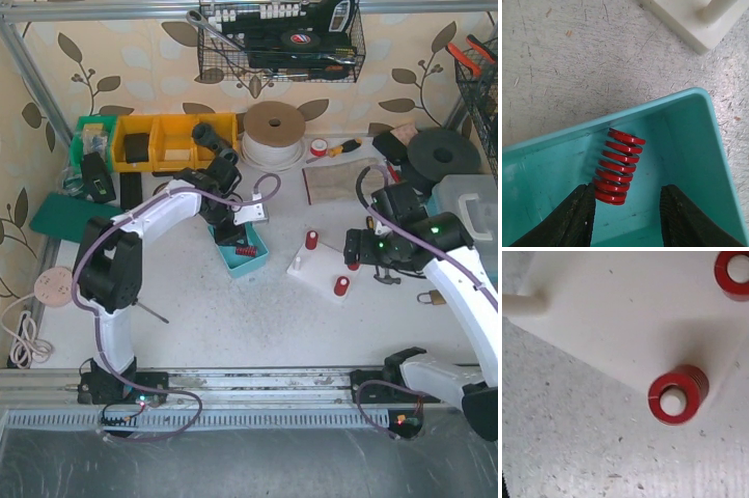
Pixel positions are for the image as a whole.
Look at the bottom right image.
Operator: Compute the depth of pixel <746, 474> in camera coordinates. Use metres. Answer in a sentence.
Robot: Relative to the camera, pixel <746, 474> sits at a depth of 0.29 metres.
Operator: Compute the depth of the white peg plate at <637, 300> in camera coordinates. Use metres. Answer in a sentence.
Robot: Relative to the camera, the white peg plate at <637, 300> sits at a depth of 0.28 metres.
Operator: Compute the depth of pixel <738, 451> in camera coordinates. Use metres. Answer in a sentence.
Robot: Relative to the camera, pixel <738, 451> sits at a depth of 0.29 metres.
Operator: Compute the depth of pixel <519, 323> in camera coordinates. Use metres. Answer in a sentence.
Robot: Relative to the camera, pixel <519, 323> sits at a depth of 0.31 metres.
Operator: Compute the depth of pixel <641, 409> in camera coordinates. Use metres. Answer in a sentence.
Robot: Relative to the camera, pixel <641, 409> sits at a depth of 0.30 metres.
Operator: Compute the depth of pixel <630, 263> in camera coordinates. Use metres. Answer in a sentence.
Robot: Relative to the camera, pixel <630, 263> sits at a depth of 0.27 metres.
